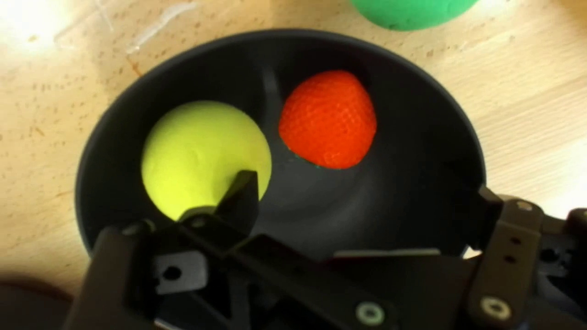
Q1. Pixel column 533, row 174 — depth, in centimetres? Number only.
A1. 22.1

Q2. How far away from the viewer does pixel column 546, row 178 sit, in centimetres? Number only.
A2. 22.3

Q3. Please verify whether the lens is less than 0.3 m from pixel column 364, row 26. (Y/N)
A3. Y.

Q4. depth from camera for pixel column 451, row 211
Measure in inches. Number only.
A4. 5.9

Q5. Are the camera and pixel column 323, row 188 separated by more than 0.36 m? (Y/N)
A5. N.

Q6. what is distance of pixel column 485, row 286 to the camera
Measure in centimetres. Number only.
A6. 7.2

